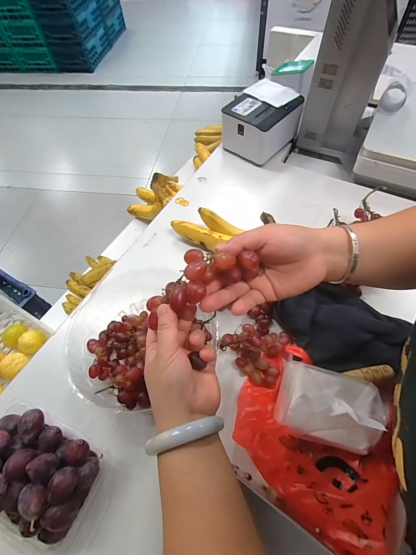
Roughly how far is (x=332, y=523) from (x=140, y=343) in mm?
331

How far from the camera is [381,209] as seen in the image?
2.081ft

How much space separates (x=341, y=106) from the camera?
0.654 metres

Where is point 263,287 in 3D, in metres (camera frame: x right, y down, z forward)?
(0.061, 0.011, 0.299)

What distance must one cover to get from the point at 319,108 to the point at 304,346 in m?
0.593

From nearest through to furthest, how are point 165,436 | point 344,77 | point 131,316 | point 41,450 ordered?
point 165,436, point 41,450, point 131,316, point 344,77

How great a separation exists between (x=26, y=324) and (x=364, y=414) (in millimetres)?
731

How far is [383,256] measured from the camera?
291mm

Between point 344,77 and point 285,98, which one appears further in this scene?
point 285,98

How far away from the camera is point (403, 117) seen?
2.125 ft

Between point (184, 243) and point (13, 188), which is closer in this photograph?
point (184, 243)

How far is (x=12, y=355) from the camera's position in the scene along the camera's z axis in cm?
60.7

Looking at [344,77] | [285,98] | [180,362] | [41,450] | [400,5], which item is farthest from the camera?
[400,5]

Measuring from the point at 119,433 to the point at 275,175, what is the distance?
664 millimetres

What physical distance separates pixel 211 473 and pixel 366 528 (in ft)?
0.745

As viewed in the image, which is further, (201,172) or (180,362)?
(201,172)

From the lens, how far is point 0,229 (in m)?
1.884

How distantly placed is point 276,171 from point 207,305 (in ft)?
1.848

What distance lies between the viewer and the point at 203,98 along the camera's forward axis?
2184 mm

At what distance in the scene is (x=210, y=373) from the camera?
0.936 ft

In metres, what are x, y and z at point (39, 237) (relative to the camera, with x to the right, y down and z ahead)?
(-1.068, -0.252, 1.726)

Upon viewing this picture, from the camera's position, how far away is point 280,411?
0.378m

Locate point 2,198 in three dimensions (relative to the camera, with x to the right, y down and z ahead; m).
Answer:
(-1.453, -0.561, 1.926)
